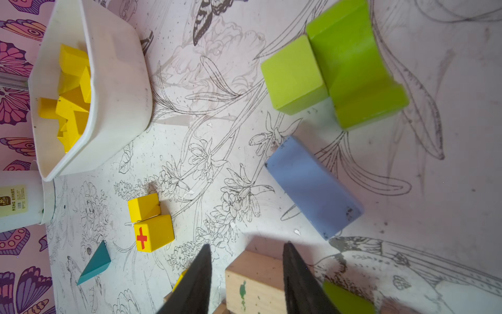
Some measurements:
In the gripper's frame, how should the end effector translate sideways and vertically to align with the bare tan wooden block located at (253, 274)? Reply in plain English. In gripper coordinates, pointing the fingers straight at the bare tan wooden block located at (253, 274) calls for a shift of 0.5 centimetres to the right and 4.1 centimetres down.
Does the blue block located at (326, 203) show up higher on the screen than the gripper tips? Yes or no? Yes.
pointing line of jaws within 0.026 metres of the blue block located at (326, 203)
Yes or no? no
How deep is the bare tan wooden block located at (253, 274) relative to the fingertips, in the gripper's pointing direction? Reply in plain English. For the fingertips to be even with the bare tan wooden block located at (253, 274), the arm must advance 1.5 centimetres.
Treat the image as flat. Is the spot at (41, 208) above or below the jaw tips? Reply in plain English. The spot at (41, 208) appears above the jaw tips in the image.
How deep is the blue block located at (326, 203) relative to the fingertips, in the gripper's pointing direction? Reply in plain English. Along the gripper's pointing direction, the blue block located at (326, 203) lies ahead of the fingertips by 2.2 centimetres.
